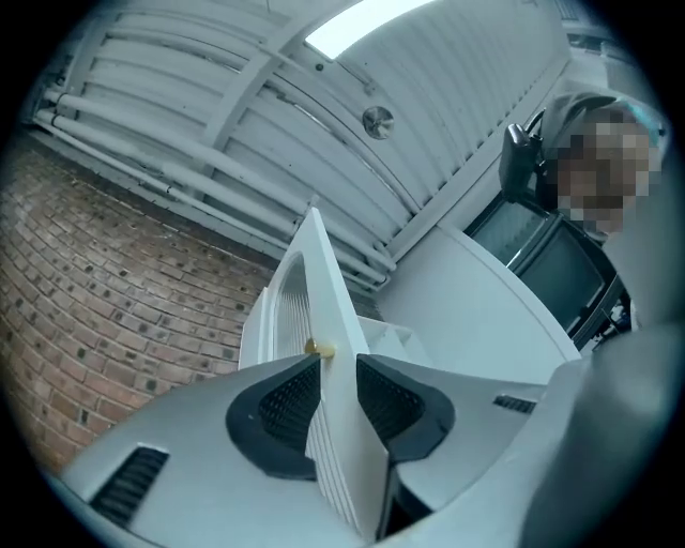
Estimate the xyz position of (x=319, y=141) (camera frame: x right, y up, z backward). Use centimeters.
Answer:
(-18.3, 99.3, -101.1)

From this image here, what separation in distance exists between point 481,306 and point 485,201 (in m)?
1.248

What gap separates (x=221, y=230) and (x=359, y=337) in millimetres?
1197

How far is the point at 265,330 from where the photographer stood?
34.7 cm

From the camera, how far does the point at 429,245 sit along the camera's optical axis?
1.531 metres

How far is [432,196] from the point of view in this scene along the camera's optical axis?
1.550 meters

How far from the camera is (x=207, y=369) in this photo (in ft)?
1.376

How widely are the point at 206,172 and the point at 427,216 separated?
2000mm

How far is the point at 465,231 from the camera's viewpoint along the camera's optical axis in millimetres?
1574

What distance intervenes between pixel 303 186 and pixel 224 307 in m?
1.064

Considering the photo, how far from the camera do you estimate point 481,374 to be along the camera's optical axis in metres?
0.810

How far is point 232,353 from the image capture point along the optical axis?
20.79 inches

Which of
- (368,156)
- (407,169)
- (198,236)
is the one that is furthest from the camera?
(407,169)

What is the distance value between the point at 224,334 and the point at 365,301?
4.321 feet

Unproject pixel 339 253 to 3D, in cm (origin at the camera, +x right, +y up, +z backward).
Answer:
(-3.1, 15.7, -123.6)

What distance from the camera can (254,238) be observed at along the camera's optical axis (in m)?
1.035

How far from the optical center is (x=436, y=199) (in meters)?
1.508

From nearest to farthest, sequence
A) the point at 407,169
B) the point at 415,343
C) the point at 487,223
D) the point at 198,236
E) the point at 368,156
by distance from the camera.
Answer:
the point at 198,236 < the point at 415,343 < the point at 368,156 < the point at 407,169 < the point at 487,223

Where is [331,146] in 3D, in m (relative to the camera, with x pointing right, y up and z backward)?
(-0.096, 0.981, -1.051)

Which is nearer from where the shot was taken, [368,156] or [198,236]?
[198,236]

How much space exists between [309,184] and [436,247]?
4.306 ft

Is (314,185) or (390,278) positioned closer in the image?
(314,185)

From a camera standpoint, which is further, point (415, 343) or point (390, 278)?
point (390, 278)
